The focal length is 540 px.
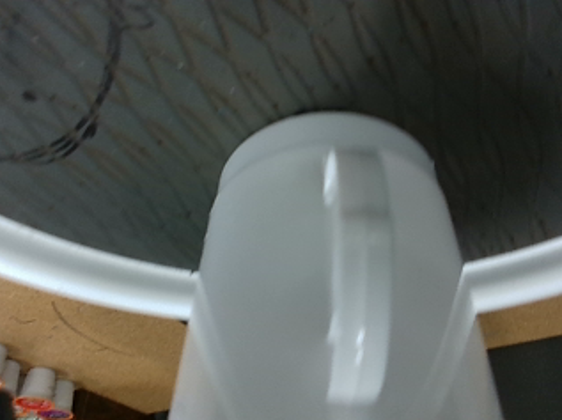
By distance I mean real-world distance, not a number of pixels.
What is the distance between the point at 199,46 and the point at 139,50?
0.046 ft

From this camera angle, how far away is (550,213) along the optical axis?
6.48 inches

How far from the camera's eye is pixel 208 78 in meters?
0.132

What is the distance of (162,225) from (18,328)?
22.08 inches

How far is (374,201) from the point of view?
7.7 cm

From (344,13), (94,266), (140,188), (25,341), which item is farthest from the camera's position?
(25,341)

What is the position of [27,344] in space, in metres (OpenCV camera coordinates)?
(-0.314, 0.167, 0.684)

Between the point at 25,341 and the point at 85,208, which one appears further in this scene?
the point at 25,341

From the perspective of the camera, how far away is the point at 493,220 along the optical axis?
0.168m

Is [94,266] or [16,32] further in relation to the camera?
[94,266]

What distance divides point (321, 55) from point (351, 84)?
0.036 ft

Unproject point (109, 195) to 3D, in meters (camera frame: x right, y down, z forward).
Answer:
(-0.052, -0.004, 0.165)

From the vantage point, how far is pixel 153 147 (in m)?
0.150

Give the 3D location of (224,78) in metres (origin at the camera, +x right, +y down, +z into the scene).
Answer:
(-0.014, -0.032, 0.132)

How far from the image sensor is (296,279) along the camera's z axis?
105 millimetres

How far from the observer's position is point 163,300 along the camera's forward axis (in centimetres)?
19.3

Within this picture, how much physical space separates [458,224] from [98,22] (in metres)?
0.117

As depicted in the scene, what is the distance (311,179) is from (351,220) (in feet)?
0.157

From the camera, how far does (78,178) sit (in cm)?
15.9

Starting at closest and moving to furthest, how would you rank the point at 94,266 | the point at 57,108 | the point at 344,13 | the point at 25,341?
1. the point at 344,13
2. the point at 57,108
3. the point at 94,266
4. the point at 25,341

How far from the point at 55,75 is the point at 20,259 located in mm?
72

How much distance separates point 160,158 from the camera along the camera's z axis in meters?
0.153

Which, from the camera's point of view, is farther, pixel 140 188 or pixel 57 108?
pixel 140 188
